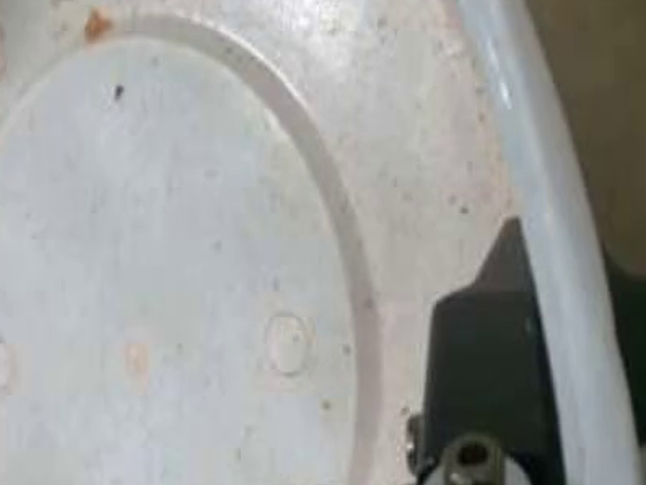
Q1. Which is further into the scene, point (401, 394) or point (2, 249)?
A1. Point (2, 249)

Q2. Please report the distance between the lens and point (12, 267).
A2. Approx. 223 mm

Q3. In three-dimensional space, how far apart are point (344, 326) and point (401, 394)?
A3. Approx. 18 mm

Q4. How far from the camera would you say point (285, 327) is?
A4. Approx. 197 mm

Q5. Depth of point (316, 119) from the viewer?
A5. Approx. 190 mm

